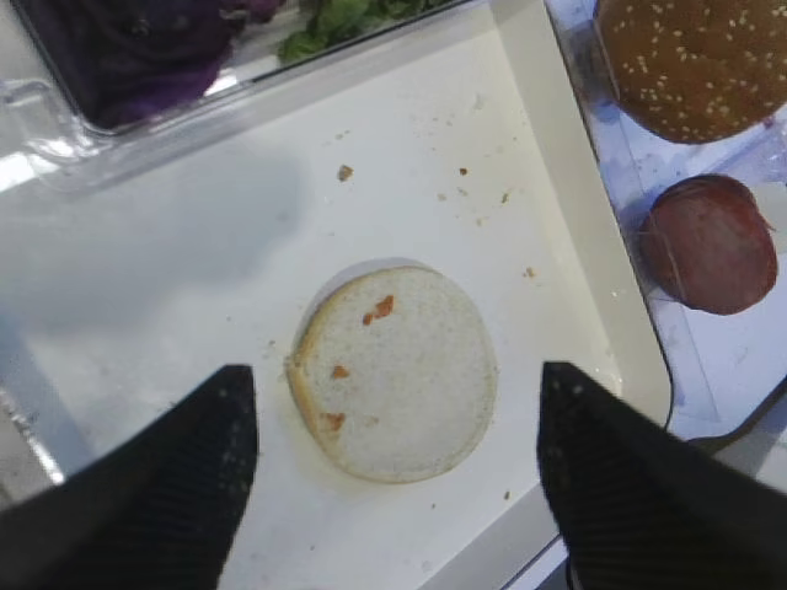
The forward offset of the tray at <178, 271> from the gripper's fingertips along the gripper's pointing direction is 3.8 in.
Lining my fingers up with the tray at <178, 271> takes a sideways move of 3.0 in left.
